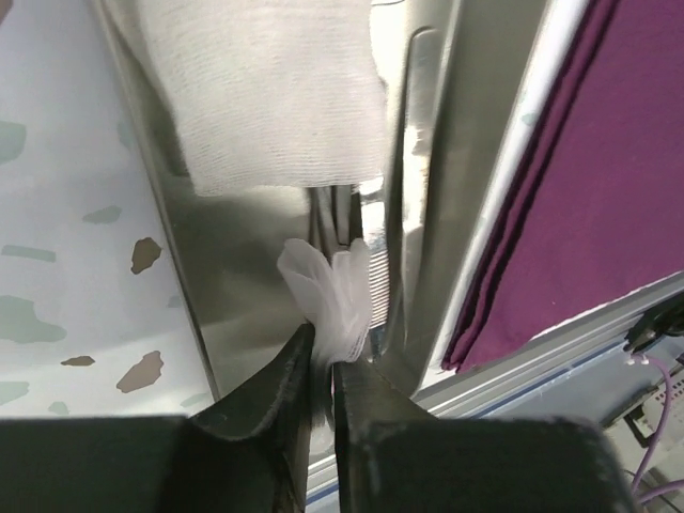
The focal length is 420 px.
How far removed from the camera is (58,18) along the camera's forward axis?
76mm

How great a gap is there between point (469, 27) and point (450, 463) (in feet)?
0.354

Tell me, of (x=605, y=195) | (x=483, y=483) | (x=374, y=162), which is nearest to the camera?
(x=483, y=483)

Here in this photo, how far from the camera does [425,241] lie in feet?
0.488

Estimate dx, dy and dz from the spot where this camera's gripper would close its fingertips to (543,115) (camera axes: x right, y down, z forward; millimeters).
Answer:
(80, -78, 5)

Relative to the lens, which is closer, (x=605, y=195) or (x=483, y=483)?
(x=483, y=483)

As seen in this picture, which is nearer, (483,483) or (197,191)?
(483,483)

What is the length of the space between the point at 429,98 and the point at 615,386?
69.5cm

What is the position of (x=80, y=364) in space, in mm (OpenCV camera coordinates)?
(-86, 34, 132)

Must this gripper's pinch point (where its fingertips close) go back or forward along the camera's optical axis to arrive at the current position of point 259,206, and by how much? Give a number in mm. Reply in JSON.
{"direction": "back", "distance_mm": 26}

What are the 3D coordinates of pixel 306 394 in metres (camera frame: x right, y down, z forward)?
(-0.009, 0.028, 0.086)

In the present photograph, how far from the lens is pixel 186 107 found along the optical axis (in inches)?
3.23

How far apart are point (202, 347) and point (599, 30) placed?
6.80 inches

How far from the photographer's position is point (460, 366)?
0.256m

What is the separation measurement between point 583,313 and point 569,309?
6.3 centimetres

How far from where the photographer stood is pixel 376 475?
31 millimetres

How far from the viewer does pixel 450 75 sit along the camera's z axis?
0.381ft

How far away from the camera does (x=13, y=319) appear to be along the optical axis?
0.363 ft

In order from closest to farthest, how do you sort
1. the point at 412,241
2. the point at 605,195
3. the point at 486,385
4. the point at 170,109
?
1. the point at 170,109
2. the point at 412,241
3. the point at 605,195
4. the point at 486,385

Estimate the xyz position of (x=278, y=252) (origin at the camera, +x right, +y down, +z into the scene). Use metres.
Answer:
(-0.023, -0.002, 0.136)

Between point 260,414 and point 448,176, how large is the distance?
3.53 inches

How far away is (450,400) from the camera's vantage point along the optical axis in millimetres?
325

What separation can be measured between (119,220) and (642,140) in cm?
22.1

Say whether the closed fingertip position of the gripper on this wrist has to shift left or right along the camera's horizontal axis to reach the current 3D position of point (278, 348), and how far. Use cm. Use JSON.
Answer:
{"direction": "left", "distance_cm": 2.0}

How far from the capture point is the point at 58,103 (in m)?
0.084

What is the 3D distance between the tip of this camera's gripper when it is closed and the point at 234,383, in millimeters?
52

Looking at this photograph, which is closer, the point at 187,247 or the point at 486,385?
the point at 187,247
